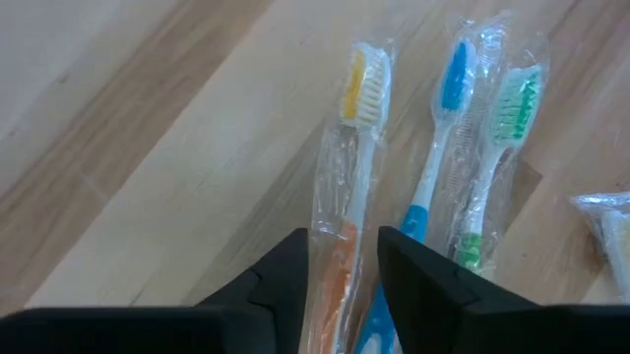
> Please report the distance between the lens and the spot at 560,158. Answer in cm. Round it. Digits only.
13
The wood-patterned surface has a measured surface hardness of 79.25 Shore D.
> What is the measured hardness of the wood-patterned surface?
Its measured surface hardness is 79.25 Shore D.
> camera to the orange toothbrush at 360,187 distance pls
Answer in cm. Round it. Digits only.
12
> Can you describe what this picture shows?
Toothbrushes in clear plastic wrappers lie on a wood-patterned surface, with the dark fingers of a gripper at the bottom of the view.
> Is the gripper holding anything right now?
No, its fingers are open and don't appear to be holding anything.
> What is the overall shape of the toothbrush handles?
Long and thin
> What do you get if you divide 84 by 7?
12
